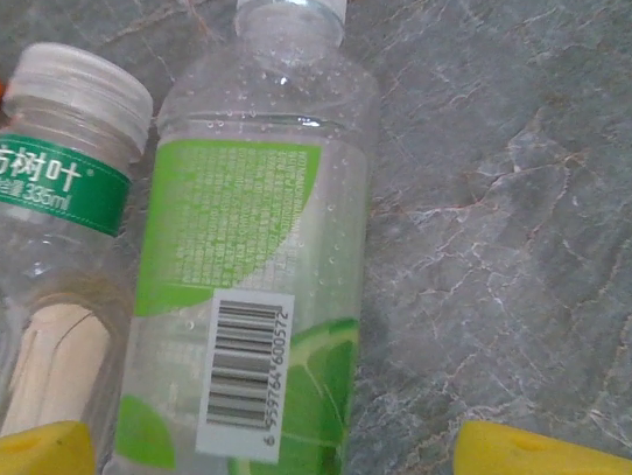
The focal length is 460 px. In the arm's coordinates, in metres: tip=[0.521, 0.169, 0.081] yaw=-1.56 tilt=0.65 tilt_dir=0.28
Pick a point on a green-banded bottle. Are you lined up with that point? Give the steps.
Green-banded bottle: pixel (57, 263)
Where the gripper would land if lowered vertically: (273, 442)
Offset right in the picture ≈ -0.060 m
Offset up in the picture ≈ 0.041 m
Picture right, in the arm's axes = (cos(yaw), sin(yaw)) = (cos(-1.56), sin(-1.56)) = (0.011, -1.000)
Picture up, in the arm's axes = (-sin(yaw), cos(yaw)) = (1.000, 0.011)
Move = offset right * picture right + offset up * picture up = -0.060 * (0.011, -1.000) + 0.041 * (1.000, 0.011) = (0.040, 0.060) m
Goal = tip + move = (0.521, 0.169) + (0.040, 0.060) = (0.561, 0.229) m
Length of the move = sqrt(0.040^2 + 0.060^2) = 0.072 m
Lined up (within 0.02 m)? 0.072 >= 0.02, so no
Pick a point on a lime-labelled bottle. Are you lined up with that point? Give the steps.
Lime-labelled bottle: pixel (244, 344)
Where the gripper would land if lowered vertically: (273, 442)
Offset right in the picture ≈ -0.006 m
Offset up in the picture ≈ 0.019 m
Picture right, in the arm's axes = (cos(yaw), sin(yaw)) = (cos(-1.56), sin(-1.56)) = (0.011, -1.000)
Picture up, in the arm's axes = (-sin(yaw), cos(yaw)) = (1.000, 0.011)
Move = offset right * picture right + offset up * picture up = -0.006 * (0.011, -1.000) + 0.019 * (1.000, 0.011) = (0.019, 0.006) m
Goal = tip + move = (0.521, 0.169) + (0.019, 0.006) = (0.540, 0.175) m
Length of the move = sqrt(0.019^2 + 0.006^2) = 0.01992 m
Lined up (within 0.02 m)? 0.01992 < 0.02, so yes
